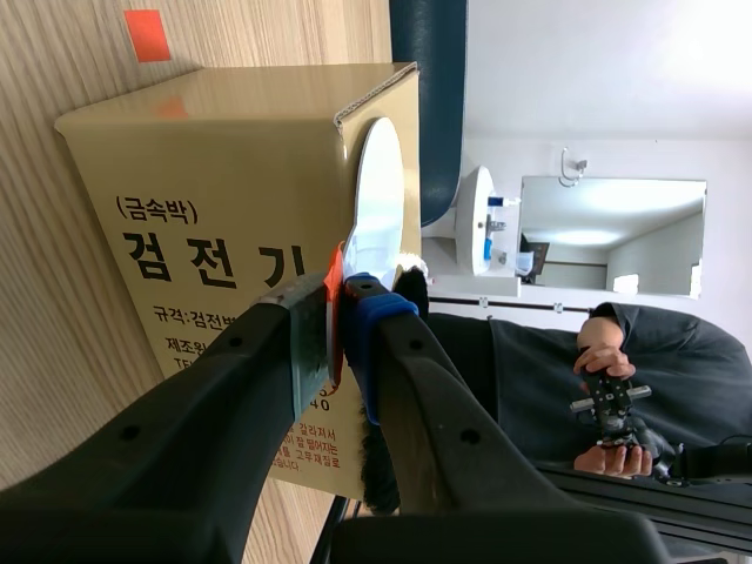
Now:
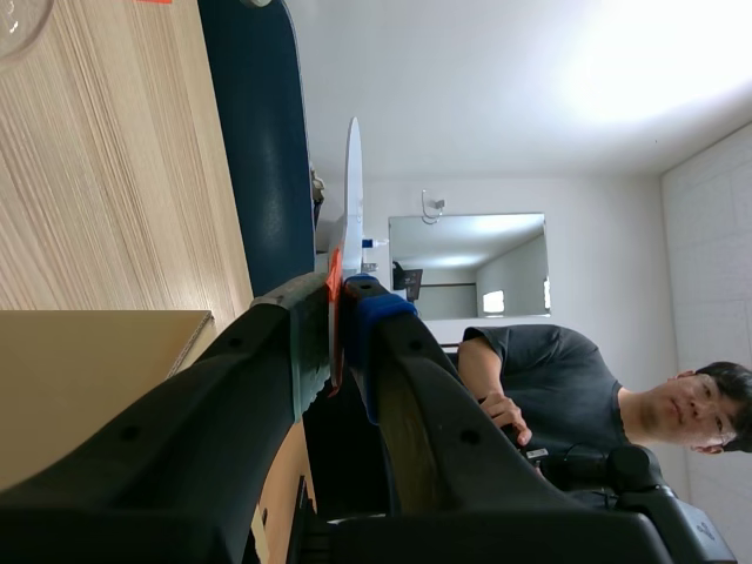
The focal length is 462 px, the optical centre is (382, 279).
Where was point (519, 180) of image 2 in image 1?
[681, 148]
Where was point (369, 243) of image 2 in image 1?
[499, 202]
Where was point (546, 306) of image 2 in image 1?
[693, 292]
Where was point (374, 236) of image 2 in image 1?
[505, 195]
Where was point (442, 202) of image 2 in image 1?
[584, 163]
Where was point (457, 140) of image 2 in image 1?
[614, 95]
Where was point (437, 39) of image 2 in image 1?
out of view
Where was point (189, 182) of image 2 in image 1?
[364, 48]
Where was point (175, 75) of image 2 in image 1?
out of view
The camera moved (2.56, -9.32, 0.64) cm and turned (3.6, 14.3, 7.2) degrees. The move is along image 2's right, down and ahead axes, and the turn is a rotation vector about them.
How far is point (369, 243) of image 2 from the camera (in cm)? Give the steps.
In image 1: (499, 202)
Lens distortion: small
With the camera's turn undone = (499, 202) rotated by (-3.6, -14.3, -7.2) degrees = (373, 227)
Disparity in y = 227 - 243 = -16 px
Pixels from centre = 227 - 279 = -52 px
Depth = (focal length · move down - pixels from centre · move ahead) / disparity = (462 · (-9.32) - (-52) · 0.64) / (-16) = (-4305.84 - (-33.28)) / (-16) = -4272.56 / (-16) = 267.0 cm
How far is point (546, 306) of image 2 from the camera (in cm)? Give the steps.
In image 1: (693, 292)
Lens distortion: small
With the camera's turn undone = (693, 292) rotated by (-3.6, -14.3, -7.2) degrees = (548, 290)
Disparity in y = 290 - 306 = -16 px
Pixels from centre = 290 - 279 = 11 px
Depth = (focal length · move down - pixels from centre · move ahead) / disparity = (462 · (-9.32) - 11 · 0.64) / (-16) = (-4305.84 - 7.04) / (-16) = -4312.88 / (-16) = 269.6 cm
